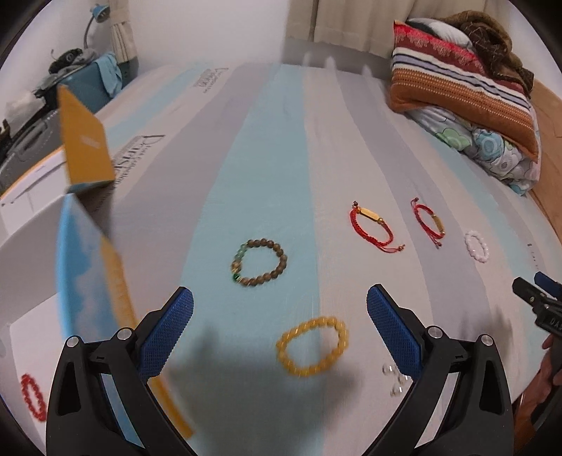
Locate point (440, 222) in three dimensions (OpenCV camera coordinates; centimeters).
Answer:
(27.8, -1.5, 29.7)

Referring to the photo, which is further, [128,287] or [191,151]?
[191,151]

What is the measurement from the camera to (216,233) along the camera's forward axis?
0.257m

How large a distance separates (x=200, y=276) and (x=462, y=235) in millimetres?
432

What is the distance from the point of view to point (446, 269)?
0.246 metres

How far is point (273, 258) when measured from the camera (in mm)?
242

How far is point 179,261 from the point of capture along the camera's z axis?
0.753ft

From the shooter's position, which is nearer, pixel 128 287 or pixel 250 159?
pixel 128 287

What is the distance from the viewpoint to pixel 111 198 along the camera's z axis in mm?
284

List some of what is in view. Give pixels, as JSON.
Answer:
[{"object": "yellow bead bracelet", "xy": [312, 346]}, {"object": "open box", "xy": [89, 245]}]

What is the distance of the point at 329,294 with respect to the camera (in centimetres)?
22.0

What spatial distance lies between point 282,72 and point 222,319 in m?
0.946

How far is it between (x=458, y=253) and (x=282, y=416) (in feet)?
1.137

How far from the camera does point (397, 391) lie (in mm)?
153

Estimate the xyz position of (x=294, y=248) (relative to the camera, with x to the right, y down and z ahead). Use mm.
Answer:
(18, 21, 252)

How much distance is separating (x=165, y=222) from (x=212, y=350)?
176 mm

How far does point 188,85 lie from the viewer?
644 millimetres

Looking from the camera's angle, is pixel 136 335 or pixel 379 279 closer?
pixel 136 335
